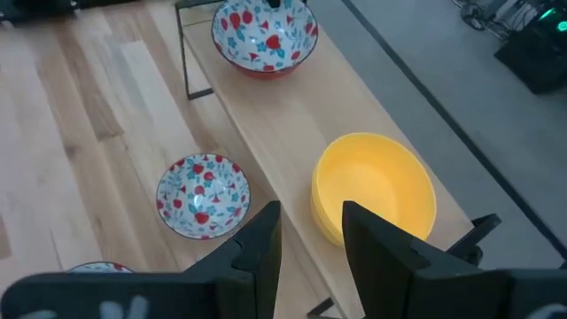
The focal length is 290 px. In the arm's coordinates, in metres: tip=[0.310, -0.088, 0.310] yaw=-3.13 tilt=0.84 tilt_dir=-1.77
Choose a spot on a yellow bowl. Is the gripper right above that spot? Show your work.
Yellow bowl: pixel (368, 172)
Going straight down, the gripper lands at: (238, 276)
Error right in the picture: about 0.121 m
Error up in the picture: about 0.098 m
Picture right, in the arm's axes = (cos(yaw), sin(yaw)) = (cos(-3.13), sin(-3.13)) = (-1.000, -0.012)
Picture up, in the arm's axes = (-sin(yaw), cos(yaw)) = (0.012, -1.000)
Move = error right * picture right + error up * picture up = 0.121 * (-1.000, -0.012) + 0.098 * (0.012, -1.000) = (-0.120, -0.099) m
New position = tip + move = (0.310, -0.088) + (-0.120, -0.099) = (0.190, -0.187) m
Distance to move = sqrt((-0.120)^2 + (-0.099)^2) = 0.156 m
Lined up (within 0.02 m)? 0.156 >= 0.02, so no
